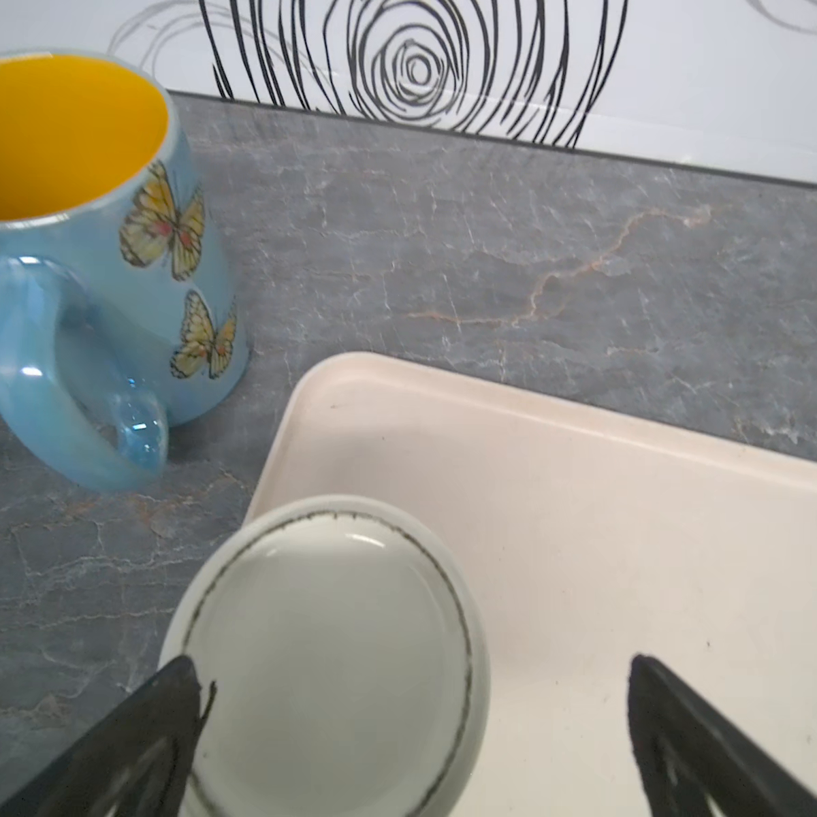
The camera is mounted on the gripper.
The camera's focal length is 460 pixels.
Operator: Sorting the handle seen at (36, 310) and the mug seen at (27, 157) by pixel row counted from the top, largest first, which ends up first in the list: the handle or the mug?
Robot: The handle
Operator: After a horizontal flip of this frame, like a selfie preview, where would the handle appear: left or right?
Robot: Right
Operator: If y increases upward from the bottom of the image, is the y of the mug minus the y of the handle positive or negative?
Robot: Positive
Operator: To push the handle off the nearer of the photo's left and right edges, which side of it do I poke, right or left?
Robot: Right
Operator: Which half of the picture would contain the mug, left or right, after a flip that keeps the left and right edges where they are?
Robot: Left
